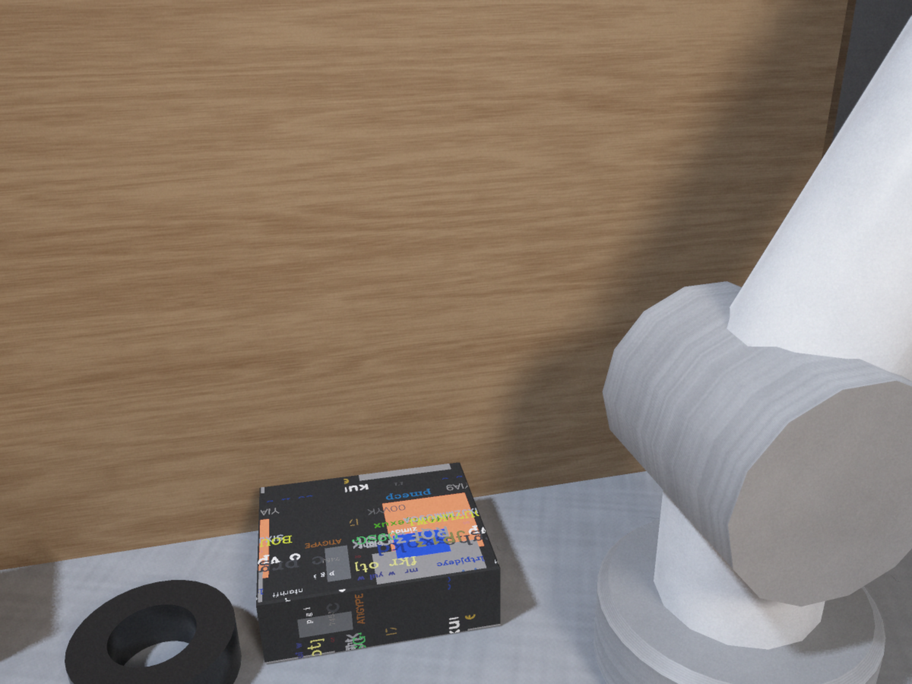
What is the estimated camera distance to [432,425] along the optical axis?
389 mm

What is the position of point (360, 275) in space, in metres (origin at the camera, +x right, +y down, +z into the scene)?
(-0.041, -0.029, 0.351)

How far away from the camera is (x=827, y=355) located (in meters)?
0.235

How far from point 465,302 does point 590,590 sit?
13.7 centimetres

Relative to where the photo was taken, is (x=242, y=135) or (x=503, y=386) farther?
(x=503, y=386)

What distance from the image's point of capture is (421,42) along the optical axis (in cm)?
31.9

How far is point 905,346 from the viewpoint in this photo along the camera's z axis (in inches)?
9.14

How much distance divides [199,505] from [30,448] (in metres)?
0.076

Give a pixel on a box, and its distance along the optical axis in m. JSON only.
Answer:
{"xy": [372, 562], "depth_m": 0.322}

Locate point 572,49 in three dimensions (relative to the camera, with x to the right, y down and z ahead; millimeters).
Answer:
(48, -120, 333)

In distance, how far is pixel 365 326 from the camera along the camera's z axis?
36.1cm

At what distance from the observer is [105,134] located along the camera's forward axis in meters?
0.306

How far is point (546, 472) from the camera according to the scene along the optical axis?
41.6 centimetres

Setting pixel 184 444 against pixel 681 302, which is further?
pixel 184 444

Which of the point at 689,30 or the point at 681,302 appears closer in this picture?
the point at 681,302

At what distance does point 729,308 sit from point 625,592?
0.362 feet

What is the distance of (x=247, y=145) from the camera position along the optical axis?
319mm

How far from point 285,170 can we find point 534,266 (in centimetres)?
11.8
